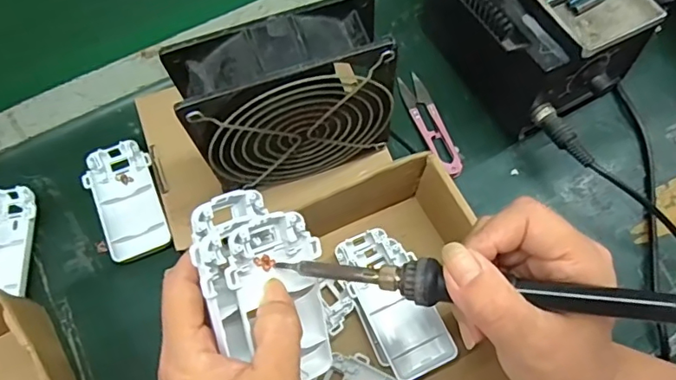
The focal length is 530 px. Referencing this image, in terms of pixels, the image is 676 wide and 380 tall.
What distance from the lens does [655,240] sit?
1.334 ft

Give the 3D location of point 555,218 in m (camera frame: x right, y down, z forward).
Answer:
(0.098, 0.013, 0.235)

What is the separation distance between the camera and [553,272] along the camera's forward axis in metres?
0.236

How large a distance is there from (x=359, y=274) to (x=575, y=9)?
0.832 feet

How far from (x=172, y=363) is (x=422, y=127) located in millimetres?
283

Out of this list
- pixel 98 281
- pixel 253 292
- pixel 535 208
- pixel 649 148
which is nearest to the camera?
pixel 535 208

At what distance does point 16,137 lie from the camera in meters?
0.444

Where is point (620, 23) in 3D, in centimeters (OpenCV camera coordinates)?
(19.8, -11.6, 37.0)

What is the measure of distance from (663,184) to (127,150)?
1.434 ft

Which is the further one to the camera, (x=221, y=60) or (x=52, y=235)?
(x=52, y=235)

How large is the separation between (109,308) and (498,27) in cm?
35.5

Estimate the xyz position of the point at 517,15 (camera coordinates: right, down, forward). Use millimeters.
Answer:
(131, -127, 386)

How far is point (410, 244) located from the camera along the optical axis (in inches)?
16.03

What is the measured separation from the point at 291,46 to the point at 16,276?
0.274 metres

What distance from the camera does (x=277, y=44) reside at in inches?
10.85

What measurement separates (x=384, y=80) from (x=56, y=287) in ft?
0.946

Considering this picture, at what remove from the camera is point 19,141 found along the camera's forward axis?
0.445 meters

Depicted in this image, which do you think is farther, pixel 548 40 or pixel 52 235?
pixel 52 235

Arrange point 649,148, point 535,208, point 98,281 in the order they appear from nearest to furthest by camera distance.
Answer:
point 535,208 → point 98,281 → point 649,148

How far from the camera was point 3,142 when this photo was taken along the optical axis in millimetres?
442

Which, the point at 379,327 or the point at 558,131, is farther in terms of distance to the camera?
the point at 558,131

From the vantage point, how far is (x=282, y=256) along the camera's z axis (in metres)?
0.279

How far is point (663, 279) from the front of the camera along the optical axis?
0.398 m
